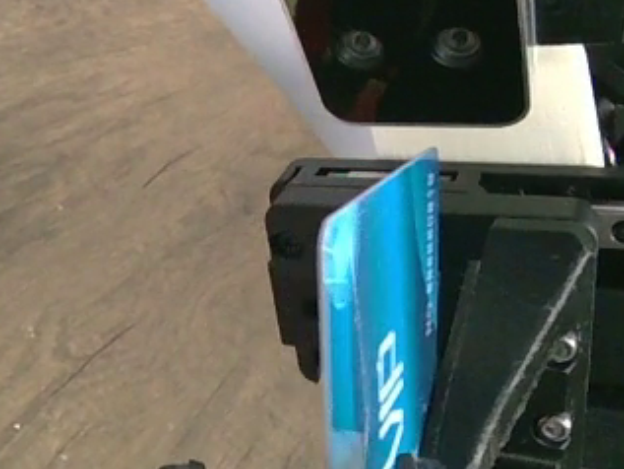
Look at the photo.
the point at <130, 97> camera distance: 51 cm
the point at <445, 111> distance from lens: 15 cm
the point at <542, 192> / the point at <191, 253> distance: 32 cm
